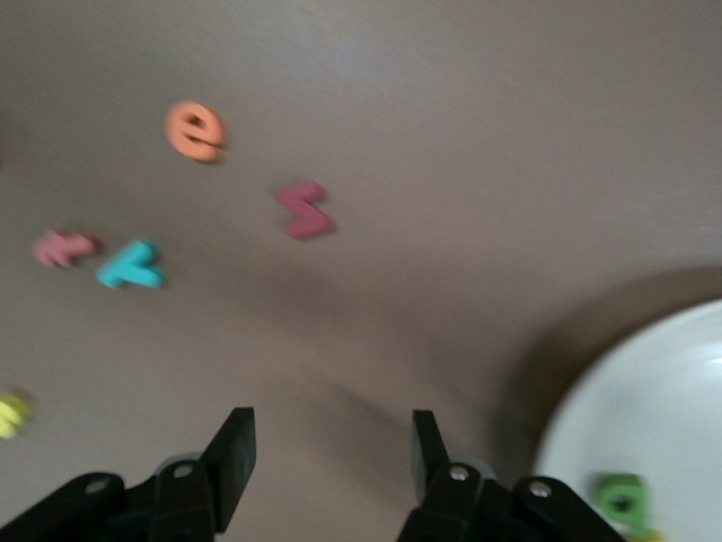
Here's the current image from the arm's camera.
How far into the scene is the dark green letter at (624, 497), counting from the camera, in mm?

227 mm

How far off is the spot at pixel (354, 468) from whoever took this picture, in mm?

250 mm

Distance of the spot at pixel (342, 163) from the lens, in mm?

214 mm

Let me know the depth of the spot at pixel (85, 137). Measure in mm.

227 mm

How far does the camera sit from the spot at pixel (651, 428), in mm?

217 mm

How far does the spot at pixel (218, 146) lie from the point of view of this shot, in mm?

219 mm

Estimate the camera's range to the spot at pixel (412, 383). Measure in mm.

235 mm

